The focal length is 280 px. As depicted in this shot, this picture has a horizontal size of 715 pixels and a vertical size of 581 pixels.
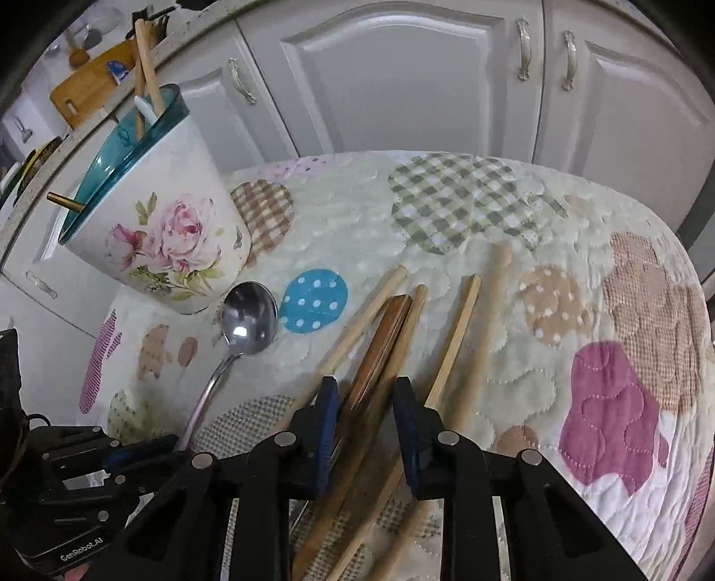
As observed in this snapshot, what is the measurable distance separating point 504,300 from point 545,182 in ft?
0.391

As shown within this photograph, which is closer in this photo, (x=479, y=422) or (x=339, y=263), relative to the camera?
(x=479, y=422)

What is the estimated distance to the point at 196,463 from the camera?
0.063m

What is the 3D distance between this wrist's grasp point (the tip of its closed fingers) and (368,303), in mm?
49

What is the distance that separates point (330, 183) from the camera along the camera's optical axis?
0.206m

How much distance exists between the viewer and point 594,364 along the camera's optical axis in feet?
0.339

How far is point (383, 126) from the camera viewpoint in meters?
0.388

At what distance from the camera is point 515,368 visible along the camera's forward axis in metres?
0.116

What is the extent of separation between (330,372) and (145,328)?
7.29 inches

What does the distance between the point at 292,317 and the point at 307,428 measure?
8.3 centimetres

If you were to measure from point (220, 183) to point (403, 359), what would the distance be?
15.8cm

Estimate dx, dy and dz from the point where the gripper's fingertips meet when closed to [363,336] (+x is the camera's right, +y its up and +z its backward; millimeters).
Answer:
(0, 27, -12)

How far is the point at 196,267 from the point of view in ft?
0.489

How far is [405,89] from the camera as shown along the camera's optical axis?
0.313 metres

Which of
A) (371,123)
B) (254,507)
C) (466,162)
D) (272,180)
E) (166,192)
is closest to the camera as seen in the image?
(254,507)

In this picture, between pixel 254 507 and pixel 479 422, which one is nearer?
pixel 254 507

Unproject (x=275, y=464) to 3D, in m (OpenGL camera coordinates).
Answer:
(-0.024, -0.041, -0.067)

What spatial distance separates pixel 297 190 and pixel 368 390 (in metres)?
0.177

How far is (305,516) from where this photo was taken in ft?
0.336

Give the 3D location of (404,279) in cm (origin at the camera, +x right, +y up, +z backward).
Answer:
(2.5, 2.1, -15.0)

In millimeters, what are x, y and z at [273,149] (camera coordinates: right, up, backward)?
(-179, 345, -472)

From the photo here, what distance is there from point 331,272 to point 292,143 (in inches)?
17.41

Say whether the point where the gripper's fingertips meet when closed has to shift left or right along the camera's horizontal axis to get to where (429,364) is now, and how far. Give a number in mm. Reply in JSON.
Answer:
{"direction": "right", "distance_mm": 32}

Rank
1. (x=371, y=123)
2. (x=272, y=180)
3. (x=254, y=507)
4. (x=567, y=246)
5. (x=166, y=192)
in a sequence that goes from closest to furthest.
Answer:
(x=254, y=507), (x=166, y=192), (x=567, y=246), (x=272, y=180), (x=371, y=123)

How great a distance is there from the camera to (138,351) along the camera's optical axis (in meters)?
0.182

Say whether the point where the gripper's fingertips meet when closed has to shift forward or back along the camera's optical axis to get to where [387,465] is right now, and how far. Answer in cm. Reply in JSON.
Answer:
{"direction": "back", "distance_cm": 1.9}
